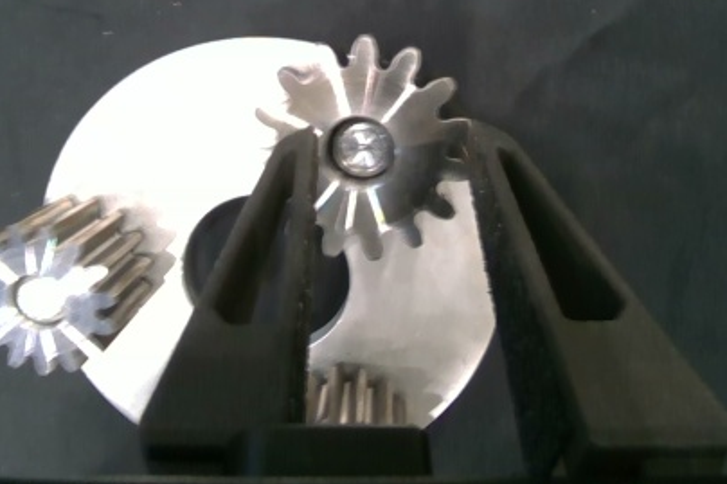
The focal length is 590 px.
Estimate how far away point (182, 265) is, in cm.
16.4
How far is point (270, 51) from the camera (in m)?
0.15
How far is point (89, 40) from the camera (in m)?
0.17
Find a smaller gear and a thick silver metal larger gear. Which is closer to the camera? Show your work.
Smaller gear: pixel (62, 288), depth ≈ 14.4 cm
Thick silver metal larger gear: pixel (366, 107), depth ≈ 12.1 cm
Depths: 12.1 < 14.4
Answer: thick silver metal larger gear
